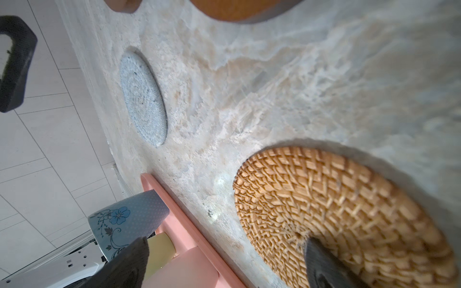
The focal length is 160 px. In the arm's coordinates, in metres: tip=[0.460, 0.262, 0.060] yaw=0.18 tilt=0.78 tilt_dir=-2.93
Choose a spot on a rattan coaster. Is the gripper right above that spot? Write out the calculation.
Rattan coaster: at (336, 209)
Going straight down, the gripper lands at: (256, 210)
Gap right in the image ≈ 0.042 m
Gap up in the image ≈ 0.031 m
Image right, in the arm's axes = (cos(yaw), sin(yaw)) = (cos(0.18), sin(0.18)) = (0.984, 0.179)
Image up, in the arm's axes = (-sin(yaw), cos(yaw)) = (-0.179, 0.984)
Move = gap right × image right + gap up × image up = 0.042 × (0.984, 0.179) + 0.031 × (-0.179, 0.984) = (0.036, 0.038) m
Target = tip + move = (0.460, 0.262) + (0.036, 0.038) = (0.496, 0.300) m
Length of the move = √(0.036² + 0.038²) = 0.052 m
Lined up (within 0.02 m)? 0.052 ≥ 0.02, so no
